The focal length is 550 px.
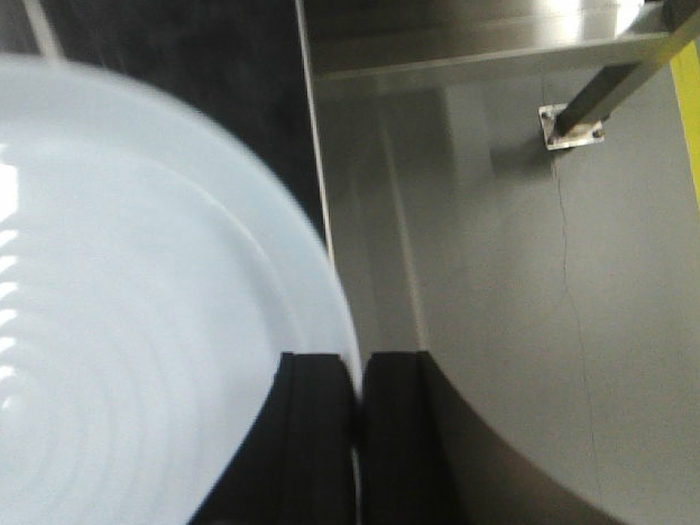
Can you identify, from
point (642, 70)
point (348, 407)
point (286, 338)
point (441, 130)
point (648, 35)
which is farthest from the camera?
point (441, 130)

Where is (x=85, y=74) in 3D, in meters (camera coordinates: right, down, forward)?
(-0.074, -0.053, 0.157)

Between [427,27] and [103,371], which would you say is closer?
[103,371]

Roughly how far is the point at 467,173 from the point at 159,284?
0.927 meters

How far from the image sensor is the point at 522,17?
610 mm

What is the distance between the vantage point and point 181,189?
166mm

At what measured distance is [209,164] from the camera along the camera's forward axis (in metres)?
0.161

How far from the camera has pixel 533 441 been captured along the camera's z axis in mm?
940

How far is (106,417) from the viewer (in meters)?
0.158

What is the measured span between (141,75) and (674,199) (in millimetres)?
1085

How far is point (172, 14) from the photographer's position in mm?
157

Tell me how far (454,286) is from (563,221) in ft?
0.780

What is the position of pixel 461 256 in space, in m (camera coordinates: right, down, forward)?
(0.201, -0.011, 1.001)

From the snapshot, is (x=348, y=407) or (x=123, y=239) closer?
(x=348, y=407)

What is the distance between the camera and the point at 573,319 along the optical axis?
38.60 inches

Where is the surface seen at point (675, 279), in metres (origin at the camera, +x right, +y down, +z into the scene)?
(0.578, 0.031, 0.994)

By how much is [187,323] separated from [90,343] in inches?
1.08

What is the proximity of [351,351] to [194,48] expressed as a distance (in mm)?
95

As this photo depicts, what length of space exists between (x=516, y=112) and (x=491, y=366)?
1.563ft

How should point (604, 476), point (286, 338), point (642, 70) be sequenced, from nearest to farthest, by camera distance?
1. point (286, 338)
2. point (642, 70)
3. point (604, 476)

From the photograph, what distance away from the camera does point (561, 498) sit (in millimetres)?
74

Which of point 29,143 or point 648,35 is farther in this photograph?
point 648,35

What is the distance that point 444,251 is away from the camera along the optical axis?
100.2 centimetres
